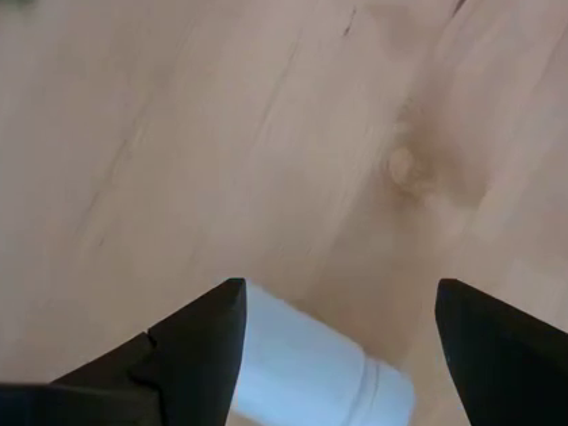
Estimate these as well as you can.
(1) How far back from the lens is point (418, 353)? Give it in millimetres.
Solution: 185 millimetres
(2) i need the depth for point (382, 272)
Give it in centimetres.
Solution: 18.6 centimetres
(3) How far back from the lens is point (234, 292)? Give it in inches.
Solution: 3.7 inches
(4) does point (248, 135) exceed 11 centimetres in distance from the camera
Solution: yes
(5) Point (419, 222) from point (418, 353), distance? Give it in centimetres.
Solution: 5.6 centimetres
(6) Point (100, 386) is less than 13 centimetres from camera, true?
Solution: yes
